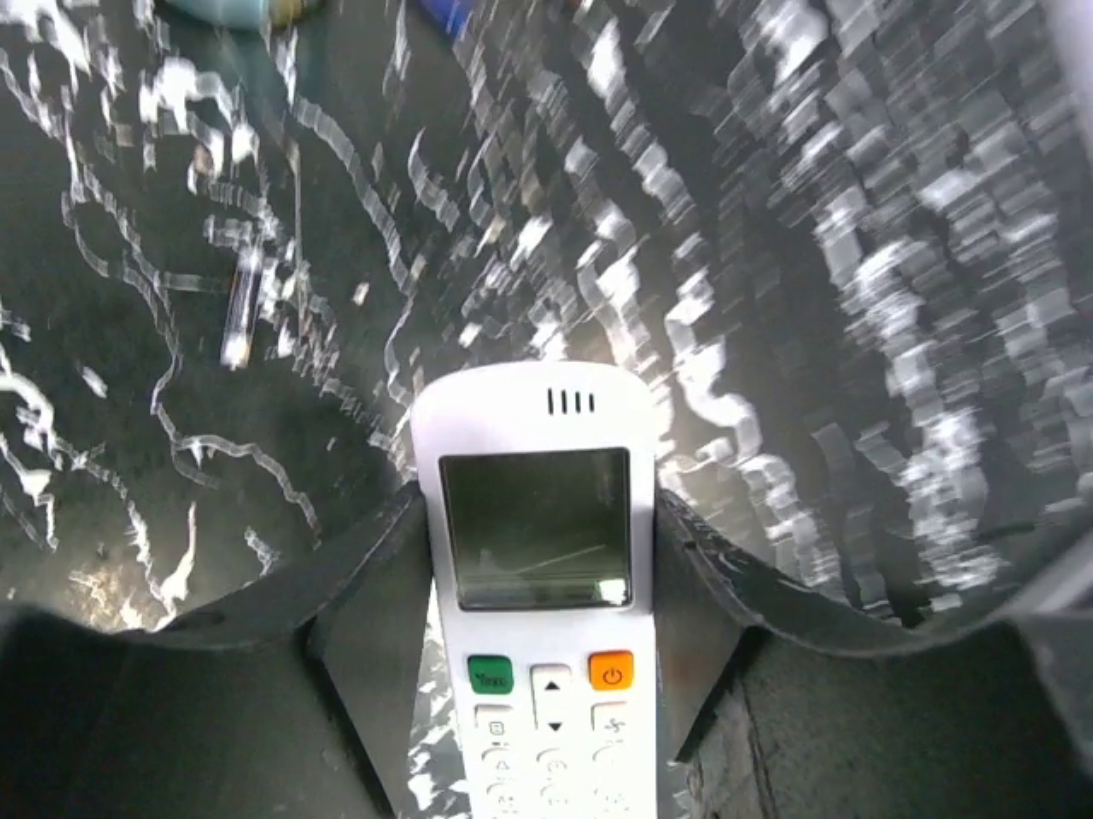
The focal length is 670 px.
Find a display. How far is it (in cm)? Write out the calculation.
Position in the image: (537, 531)
Edges: (451, 534), (626, 526)
Size in the image = √((626 - 451)² + (534 - 526)²) = 175 px
Physical size ≈ 3.4 cm
Depth = focal length · physical size / size in the image = 670 · 3.4 / 175 = 13.0 cm
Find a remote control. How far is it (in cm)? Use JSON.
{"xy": [537, 580], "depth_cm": 13.0}
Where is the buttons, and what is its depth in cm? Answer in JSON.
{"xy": [549, 674], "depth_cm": 13.7}
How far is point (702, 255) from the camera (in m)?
0.35
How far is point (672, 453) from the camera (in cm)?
33.3
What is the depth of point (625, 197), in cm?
33.2
